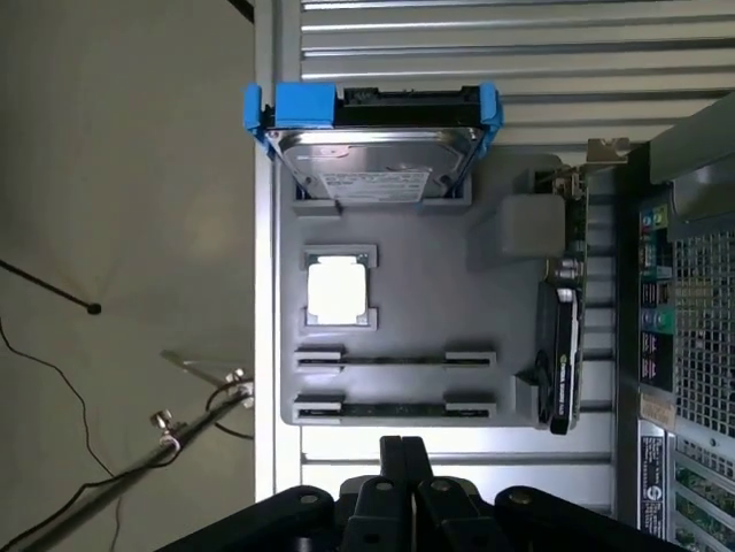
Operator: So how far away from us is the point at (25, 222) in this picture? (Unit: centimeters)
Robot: Approximately 127.1 centimeters.
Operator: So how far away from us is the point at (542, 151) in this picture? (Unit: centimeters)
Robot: Approximately 35.2 centimeters.
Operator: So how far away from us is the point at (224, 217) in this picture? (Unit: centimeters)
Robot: Approximately 123.1 centimeters.
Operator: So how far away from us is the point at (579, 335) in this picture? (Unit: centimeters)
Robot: Approximately 26.4 centimeters.
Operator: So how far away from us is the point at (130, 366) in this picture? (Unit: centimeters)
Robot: Approximately 122.4 centimeters.
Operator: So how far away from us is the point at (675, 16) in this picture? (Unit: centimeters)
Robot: Approximately 34.5 centimeters.
